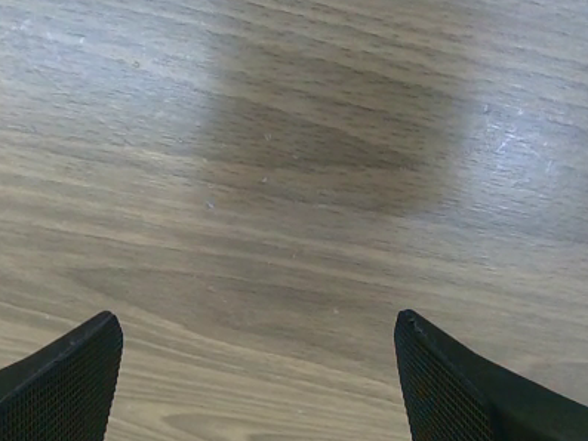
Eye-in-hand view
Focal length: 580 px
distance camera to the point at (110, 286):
19.9 cm.
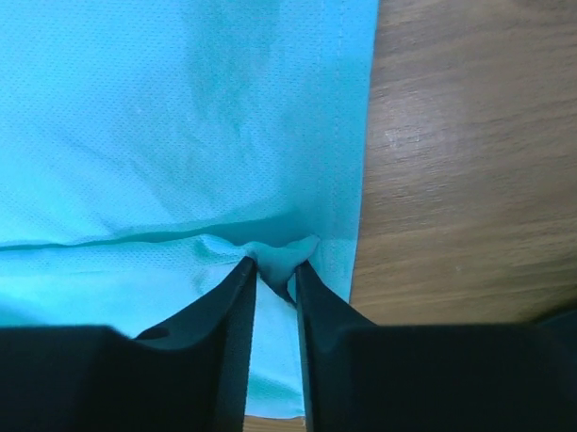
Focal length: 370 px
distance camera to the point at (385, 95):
13.0 cm.
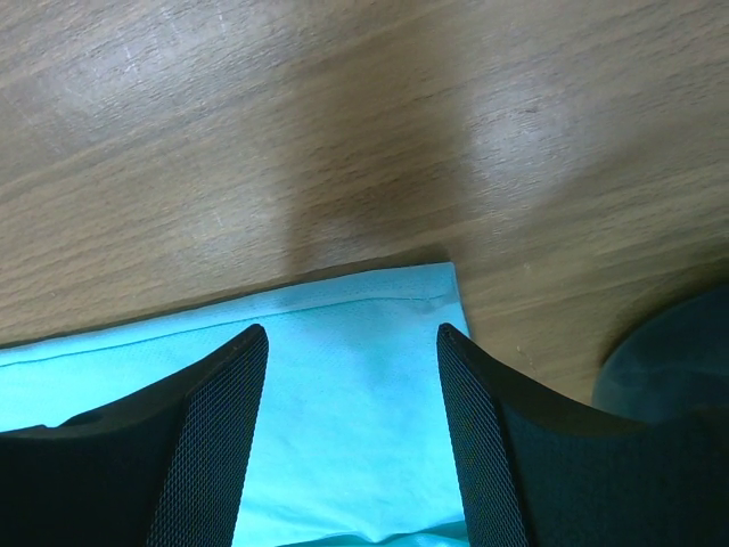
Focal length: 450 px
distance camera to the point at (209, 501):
9.5 cm.
